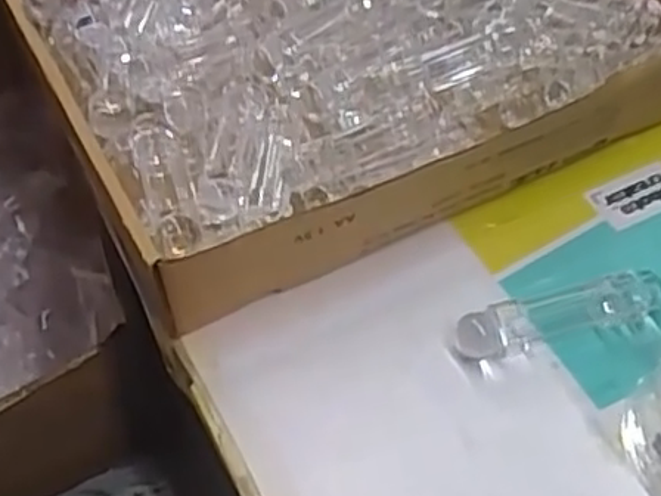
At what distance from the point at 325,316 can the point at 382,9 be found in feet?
0.600

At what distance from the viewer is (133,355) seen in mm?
527

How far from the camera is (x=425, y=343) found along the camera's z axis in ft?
1.323

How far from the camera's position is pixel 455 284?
0.419 meters

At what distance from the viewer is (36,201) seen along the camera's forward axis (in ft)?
2.468

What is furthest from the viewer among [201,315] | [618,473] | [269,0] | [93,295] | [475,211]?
[93,295]

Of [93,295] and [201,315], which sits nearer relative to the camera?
[201,315]

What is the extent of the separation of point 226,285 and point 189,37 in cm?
14.4

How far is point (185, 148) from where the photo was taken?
0.455m

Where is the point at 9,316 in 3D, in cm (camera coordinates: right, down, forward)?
(-26.5, 5.7, 72.3)

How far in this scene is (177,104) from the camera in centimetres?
44.1

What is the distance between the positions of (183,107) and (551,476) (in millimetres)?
245

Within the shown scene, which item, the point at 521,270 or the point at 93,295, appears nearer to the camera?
the point at 521,270

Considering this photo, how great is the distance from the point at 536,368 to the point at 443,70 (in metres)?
0.159

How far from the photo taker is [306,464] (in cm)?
37.7

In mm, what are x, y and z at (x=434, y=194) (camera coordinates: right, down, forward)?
(48, -25, 418)

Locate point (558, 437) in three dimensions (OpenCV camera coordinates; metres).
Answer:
(0.094, 0.079, 0.372)

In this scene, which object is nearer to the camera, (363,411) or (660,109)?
(363,411)

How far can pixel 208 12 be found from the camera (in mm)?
486

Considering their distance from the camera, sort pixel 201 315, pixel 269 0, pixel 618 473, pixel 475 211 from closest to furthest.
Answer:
pixel 618 473, pixel 201 315, pixel 475 211, pixel 269 0

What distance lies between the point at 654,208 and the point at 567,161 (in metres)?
0.049

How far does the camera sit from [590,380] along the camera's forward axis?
39.2 cm

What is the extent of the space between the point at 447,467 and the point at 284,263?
0.114m
